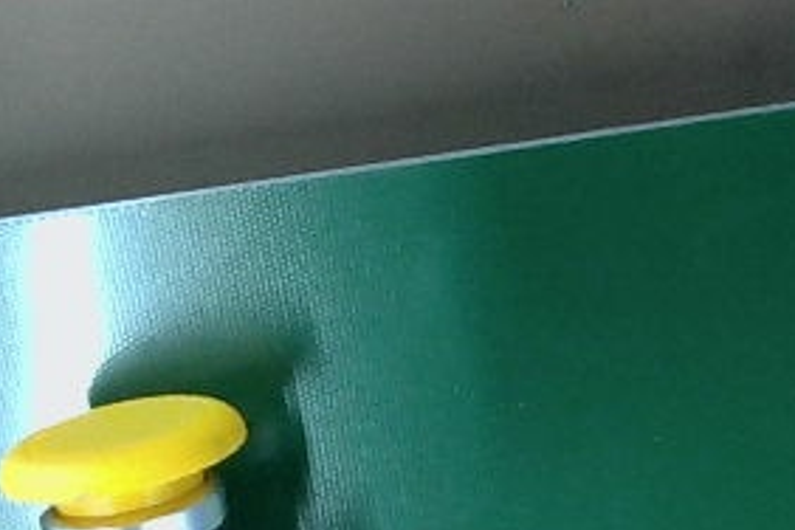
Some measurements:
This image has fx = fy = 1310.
Query: Could you tell me how long the yellow button at pixel <131, 463> is in the real world?
Result: Roughly 3.8cm
Query: Please tell me the depth of the yellow button at pixel <131, 463> as seen from the camera.
Result: Roughly 20.4cm
